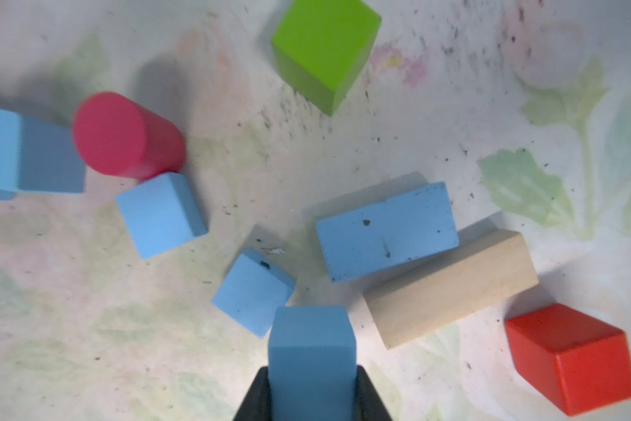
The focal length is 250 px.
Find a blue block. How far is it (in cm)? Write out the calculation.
Location: (401, 229)
Endpoints: (323, 252), (451, 213)
Span in the image = sqrt((451 - 323)^2 + (252 - 213)^2) = 134 px
Physical span: about 6.0 cm
Depth = focal length * physical span / span in the image = 250 * 6.0 / 134 = 11.2 cm
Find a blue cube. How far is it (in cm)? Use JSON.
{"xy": [10, 151], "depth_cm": 10.3}
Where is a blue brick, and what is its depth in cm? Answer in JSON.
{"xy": [157, 207], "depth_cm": 11.8}
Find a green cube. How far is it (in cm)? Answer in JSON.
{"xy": [324, 38], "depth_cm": 9.4}
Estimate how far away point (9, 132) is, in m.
0.103
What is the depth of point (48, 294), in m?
0.143
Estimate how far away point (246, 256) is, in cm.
12.0
